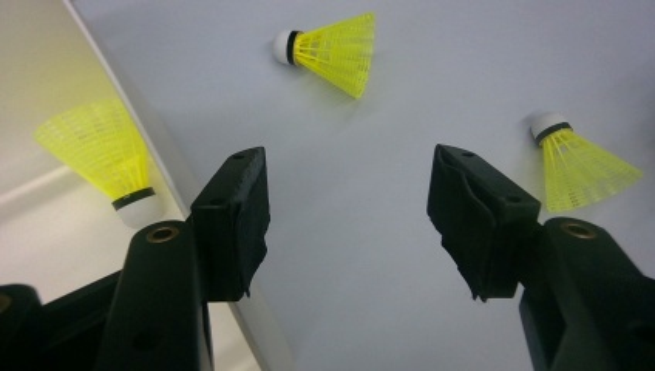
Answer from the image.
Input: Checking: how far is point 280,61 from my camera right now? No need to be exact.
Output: About 11 inches.
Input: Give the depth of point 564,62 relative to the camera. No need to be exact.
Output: Looks like 13 inches.
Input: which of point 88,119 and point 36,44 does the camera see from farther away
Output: Farther: point 36,44
